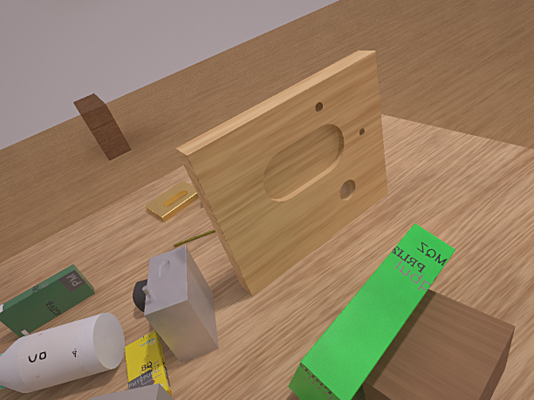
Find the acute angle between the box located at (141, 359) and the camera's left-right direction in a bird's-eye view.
Around 65°

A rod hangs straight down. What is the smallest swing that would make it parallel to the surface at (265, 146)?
Around 0°

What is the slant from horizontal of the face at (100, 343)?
Around 90°

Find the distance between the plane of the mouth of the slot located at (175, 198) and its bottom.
Around 0.7 cm

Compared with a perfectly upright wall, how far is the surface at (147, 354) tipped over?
Around 90°

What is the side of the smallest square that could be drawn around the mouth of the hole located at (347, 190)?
Around 2.3 cm

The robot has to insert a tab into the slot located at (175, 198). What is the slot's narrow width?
Around 2.0 cm

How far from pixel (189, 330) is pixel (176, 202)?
Around 25.2 cm

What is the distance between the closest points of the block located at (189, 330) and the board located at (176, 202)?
Around 16.1 cm

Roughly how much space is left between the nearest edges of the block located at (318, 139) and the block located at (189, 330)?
Around 3.1 cm

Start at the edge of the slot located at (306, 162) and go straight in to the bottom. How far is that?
Around 0.6 cm

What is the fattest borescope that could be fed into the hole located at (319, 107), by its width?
Around 0.9 cm

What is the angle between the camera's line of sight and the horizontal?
Around 34°

